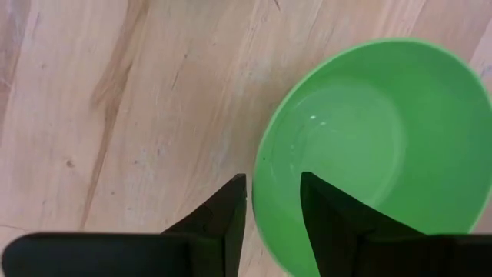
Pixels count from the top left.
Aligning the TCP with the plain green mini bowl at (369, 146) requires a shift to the right.
